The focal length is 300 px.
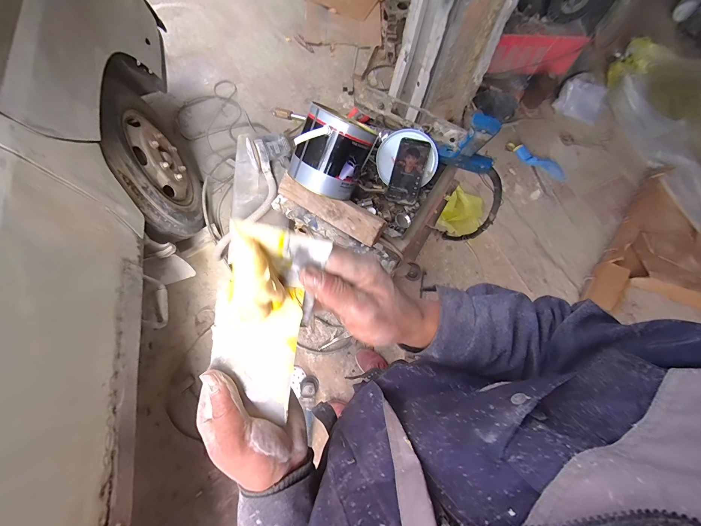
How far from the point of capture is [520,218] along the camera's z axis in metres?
1.732

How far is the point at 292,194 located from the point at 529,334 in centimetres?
56.8

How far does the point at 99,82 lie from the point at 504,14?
169.3cm

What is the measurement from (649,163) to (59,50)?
2838 mm

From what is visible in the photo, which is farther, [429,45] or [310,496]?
[429,45]

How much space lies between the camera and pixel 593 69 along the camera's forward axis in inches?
76.54

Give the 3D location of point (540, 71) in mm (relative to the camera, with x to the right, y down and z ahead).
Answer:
(1205, -1219, 1903)

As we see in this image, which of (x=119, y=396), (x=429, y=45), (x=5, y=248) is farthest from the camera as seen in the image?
(x=429, y=45)

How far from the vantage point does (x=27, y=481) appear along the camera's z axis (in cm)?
57.4

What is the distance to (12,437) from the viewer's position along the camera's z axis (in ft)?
1.876

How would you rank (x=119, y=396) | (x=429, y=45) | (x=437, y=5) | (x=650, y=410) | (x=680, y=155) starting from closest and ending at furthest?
(x=650, y=410), (x=119, y=396), (x=437, y=5), (x=429, y=45), (x=680, y=155)

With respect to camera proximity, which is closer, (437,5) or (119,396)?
(119,396)

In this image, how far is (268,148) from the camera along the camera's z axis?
1.299m

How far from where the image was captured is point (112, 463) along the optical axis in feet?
2.580

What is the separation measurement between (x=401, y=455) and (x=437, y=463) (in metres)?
0.032

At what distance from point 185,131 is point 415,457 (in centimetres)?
216.5

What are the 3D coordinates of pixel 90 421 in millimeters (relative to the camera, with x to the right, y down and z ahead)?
(-641, 392, 738)

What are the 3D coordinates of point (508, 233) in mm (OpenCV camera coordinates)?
(896, -170, 1701)

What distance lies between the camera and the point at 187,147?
5.906 ft

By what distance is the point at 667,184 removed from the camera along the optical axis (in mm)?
1721

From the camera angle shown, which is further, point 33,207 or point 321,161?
point 33,207

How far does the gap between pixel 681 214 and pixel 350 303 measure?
2.353 meters

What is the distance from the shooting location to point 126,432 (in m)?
0.851
